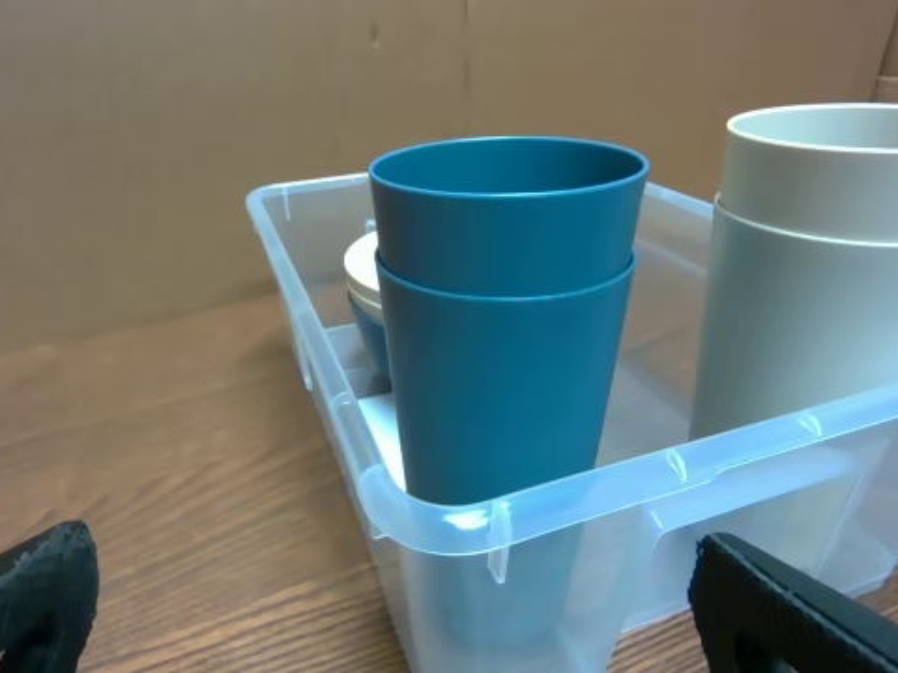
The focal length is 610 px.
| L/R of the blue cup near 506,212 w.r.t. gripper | Right |
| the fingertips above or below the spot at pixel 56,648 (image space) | Above |
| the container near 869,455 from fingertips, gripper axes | 17.1 cm right, 6.1 cm down, 10.7 cm forward |
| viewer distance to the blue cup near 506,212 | 16.2 cm |
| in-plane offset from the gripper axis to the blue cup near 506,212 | 2.9 cm right, 3.1 cm up |
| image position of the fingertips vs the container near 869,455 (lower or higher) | Lower |
